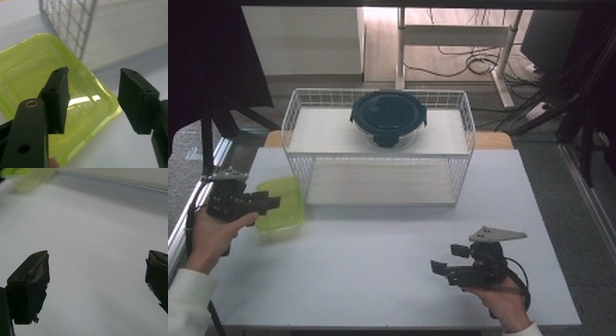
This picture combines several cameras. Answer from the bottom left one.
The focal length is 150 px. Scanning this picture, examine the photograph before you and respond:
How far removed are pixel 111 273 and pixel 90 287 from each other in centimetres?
3.3

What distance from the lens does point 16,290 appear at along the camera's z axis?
2.70 inches

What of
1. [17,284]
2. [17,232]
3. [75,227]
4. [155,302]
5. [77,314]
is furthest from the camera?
[17,232]

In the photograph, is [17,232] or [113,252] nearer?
[113,252]

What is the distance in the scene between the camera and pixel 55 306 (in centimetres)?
20.0

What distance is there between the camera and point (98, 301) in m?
0.185

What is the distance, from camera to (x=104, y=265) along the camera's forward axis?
0.210 meters

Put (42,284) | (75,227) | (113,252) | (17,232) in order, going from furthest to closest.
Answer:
(17,232), (75,227), (113,252), (42,284)

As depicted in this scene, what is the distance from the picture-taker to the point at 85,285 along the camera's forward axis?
203 mm

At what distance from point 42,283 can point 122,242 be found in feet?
0.515

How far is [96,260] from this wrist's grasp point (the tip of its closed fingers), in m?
0.106

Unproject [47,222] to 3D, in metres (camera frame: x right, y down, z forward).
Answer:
(-0.072, -0.057, 0.298)

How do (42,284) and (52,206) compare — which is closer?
(42,284)

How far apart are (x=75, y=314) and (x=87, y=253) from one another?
0.286 feet

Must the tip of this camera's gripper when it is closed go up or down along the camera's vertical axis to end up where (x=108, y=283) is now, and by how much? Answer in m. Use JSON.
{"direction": "down", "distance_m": 0.034}

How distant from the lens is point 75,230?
26.3 cm

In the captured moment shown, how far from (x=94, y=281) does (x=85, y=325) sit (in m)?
0.055

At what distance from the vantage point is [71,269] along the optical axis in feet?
0.731

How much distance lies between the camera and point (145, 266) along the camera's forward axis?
18.9 cm

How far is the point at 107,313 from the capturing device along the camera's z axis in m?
0.175

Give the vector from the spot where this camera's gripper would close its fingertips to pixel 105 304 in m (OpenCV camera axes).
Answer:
(0.016, 0.056, 0.069)

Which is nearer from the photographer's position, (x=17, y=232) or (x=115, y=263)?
(x=115, y=263)

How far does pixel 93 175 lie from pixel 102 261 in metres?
0.203

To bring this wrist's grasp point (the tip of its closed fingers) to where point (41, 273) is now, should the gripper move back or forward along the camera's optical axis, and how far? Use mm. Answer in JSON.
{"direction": "back", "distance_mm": 25}

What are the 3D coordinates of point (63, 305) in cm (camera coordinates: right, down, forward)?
(-2.7, 6.9, 19.7)

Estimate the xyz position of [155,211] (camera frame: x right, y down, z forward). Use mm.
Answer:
(109, -61, 229)

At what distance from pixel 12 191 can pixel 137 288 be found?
41.1 cm
